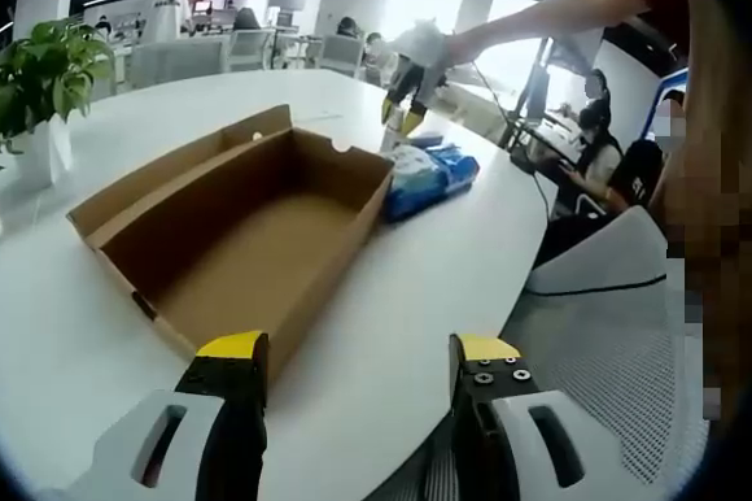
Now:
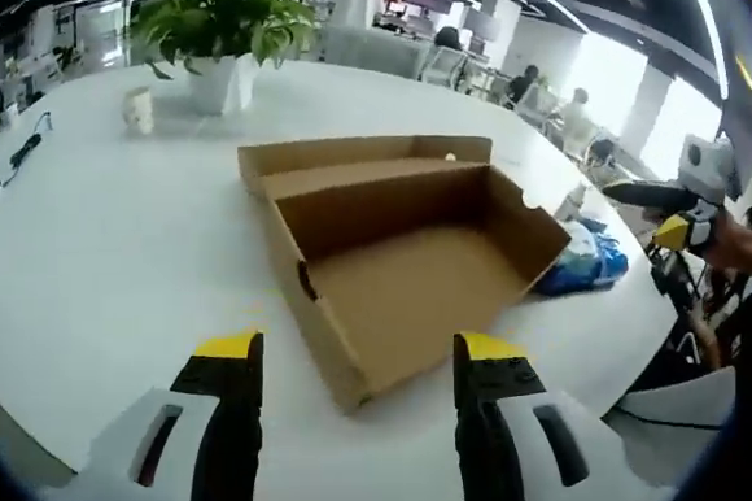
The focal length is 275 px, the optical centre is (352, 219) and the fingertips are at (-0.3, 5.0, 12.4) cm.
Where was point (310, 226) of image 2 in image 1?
[143, 256]
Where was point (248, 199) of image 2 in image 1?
[94, 255]
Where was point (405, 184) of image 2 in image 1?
[211, 180]
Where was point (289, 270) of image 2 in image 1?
[136, 303]
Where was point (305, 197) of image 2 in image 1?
[124, 233]
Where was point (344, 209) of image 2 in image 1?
[165, 227]
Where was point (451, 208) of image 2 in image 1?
[270, 182]
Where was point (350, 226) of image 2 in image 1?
[179, 239]
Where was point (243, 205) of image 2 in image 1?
[92, 264]
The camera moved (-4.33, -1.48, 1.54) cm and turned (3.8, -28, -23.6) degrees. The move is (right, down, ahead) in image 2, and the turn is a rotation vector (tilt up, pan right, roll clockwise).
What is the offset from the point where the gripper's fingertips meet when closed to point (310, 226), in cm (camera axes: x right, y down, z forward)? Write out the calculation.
Same point in image 1: (143, 256)
Lens distortion: too large to triangulate
Depth by eye ≈ 24.4 cm
Right of the camera = (x - centre x) × depth / focal length = (310 - 352) × 24.4 / 275 = -3.7 cm
Down from the camera = (y - centre y) × depth / focal length = (226 - 219) × 24.4 / 275 = 0.6 cm
Offset = (right, down, depth) - fingertips = (-3.7, 0.6, 24.4) - (-0.3, 5.0, 12.4) = (-3.4, -4.4, 12.0) cm
Between the fingers? no
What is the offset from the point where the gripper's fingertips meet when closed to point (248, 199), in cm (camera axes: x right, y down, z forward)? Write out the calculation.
Same point in image 1: (94, 255)
Lens distortion: too large to triangulate
Depth by eye ≈ 32.4 cm
Right of the camera ≈ -13.0 cm
Down from the camera ≈ -2.6 cm
Offset = (right, down, depth) - fingertips = (-13.0, -2.6, 32.4) - (-0.3, 5.0, 12.4) = (-12.7, -7.6, 20.0) cm
Between the fingers? no
